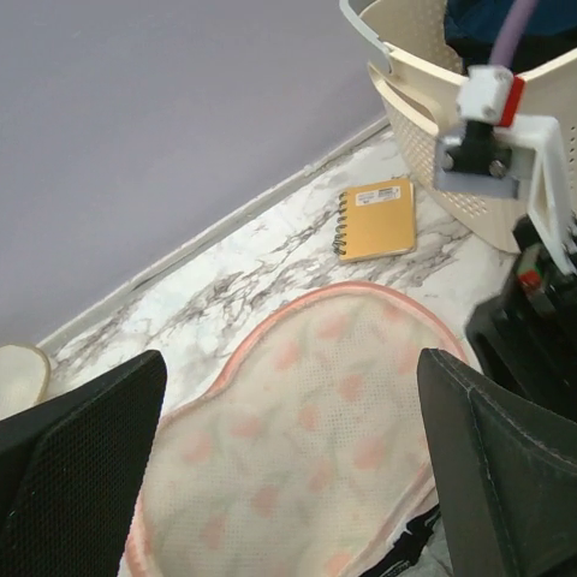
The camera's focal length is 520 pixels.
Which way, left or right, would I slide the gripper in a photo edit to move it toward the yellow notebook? right
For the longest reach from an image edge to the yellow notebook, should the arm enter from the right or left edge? left
